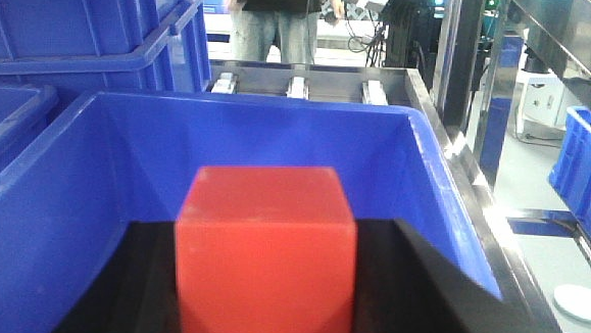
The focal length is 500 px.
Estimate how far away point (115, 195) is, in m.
0.579
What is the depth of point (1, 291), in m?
0.373
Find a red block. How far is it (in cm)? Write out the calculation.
Position in the image: (267, 234)
Edges: (177, 272), (354, 272)
Span in the image = 354 - 177 = 177 px
Real span ≈ 3.5 cm
Depth = focal length * real span / span in the image = 500 * 3.5 / 177 = 9.9 cm
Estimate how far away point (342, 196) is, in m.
0.113
